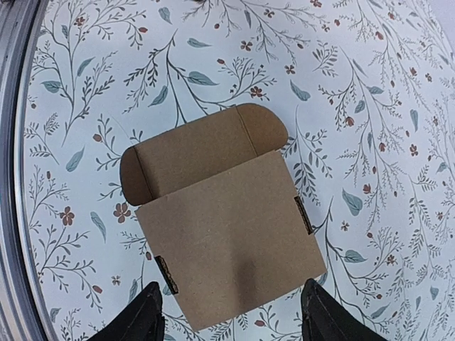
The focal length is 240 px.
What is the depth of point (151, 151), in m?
0.22
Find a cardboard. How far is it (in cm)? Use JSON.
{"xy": [226, 227], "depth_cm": 16.0}
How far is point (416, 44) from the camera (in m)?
0.28
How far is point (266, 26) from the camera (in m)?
0.25
